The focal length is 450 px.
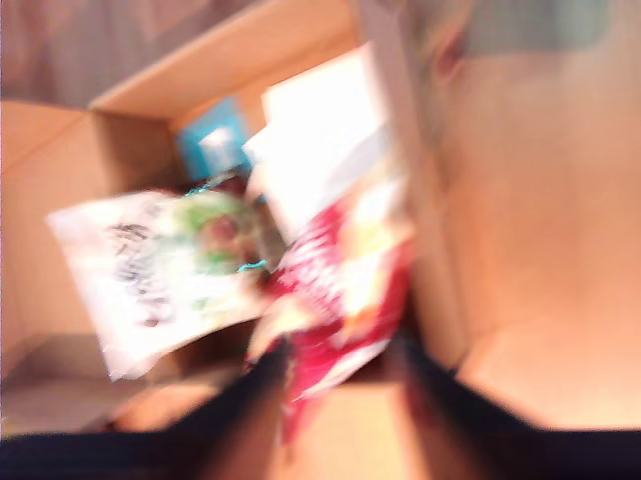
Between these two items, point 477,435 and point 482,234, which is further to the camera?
point 482,234

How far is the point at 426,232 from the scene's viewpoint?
22.0 cm

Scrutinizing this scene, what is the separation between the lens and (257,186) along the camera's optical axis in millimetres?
313

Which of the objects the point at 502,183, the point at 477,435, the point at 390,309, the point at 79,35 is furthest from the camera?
the point at 79,35

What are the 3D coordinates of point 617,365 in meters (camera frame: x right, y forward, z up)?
(0.142, 0.224, -0.059)

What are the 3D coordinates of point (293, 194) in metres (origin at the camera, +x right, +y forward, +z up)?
(-0.023, 0.306, 0.035)

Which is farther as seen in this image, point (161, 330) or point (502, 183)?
point (161, 330)

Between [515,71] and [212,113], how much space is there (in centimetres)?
20.7

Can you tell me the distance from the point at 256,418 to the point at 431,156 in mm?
195

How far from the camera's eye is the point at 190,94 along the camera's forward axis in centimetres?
31.3

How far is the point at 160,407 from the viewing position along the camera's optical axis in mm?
329

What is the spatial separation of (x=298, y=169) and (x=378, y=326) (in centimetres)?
14.1

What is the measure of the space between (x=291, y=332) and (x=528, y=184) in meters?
0.143

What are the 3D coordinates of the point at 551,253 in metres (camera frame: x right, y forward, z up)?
(0.115, 0.233, -0.004)

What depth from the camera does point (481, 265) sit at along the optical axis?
252mm

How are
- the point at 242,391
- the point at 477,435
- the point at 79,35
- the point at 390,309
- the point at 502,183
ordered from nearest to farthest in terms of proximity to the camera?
the point at 477,435 → the point at 242,391 → the point at 390,309 → the point at 502,183 → the point at 79,35

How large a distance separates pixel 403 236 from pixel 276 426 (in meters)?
0.114

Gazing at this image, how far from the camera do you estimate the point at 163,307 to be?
0.969 feet

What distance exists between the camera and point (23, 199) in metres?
0.388

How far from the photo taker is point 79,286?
36.2cm

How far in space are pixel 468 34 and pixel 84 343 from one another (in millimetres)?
362

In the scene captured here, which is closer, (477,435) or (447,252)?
(477,435)

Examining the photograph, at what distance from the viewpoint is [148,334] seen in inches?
11.65
